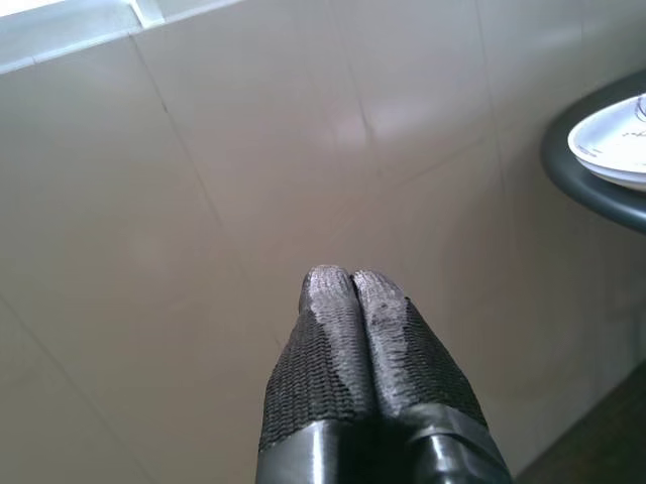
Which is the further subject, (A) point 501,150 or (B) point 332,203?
(A) point 501,150

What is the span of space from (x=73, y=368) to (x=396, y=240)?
0.365 metres

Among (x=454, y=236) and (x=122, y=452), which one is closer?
(x=122, y=452)

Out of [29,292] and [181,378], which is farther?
[181,378]

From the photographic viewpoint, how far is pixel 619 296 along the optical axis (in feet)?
2.735

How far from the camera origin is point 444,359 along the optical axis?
67 mm

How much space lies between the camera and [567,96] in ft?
1.916

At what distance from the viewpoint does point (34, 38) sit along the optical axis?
35.0 cm

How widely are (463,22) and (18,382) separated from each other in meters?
0.583

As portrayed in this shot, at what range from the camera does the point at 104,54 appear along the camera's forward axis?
326 millimetres

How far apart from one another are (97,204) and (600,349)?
94.6 cm

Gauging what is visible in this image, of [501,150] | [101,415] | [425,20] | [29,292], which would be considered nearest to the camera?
[29,292]

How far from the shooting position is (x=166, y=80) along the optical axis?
35.0 centimetres

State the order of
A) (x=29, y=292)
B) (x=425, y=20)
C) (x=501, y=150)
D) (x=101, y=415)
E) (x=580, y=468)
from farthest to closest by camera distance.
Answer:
(x=580, y=468), (x=501, y=150), (x=425, y=20), (x=101, y=415), (x=29, y=292)

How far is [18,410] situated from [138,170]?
240mm

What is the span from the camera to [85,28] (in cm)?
36.7

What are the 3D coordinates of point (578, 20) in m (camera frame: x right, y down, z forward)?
(0.343, -0.302, 0.557)

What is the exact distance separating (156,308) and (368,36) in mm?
347

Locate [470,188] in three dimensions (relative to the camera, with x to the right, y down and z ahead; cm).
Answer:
(19.0, -7.1, 54.4)

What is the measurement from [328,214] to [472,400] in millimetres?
395

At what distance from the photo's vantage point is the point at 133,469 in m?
0.430

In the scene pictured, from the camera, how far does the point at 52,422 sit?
0.381 m

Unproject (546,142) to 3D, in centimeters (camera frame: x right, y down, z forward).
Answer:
(26.9, -12.2, 50.1)
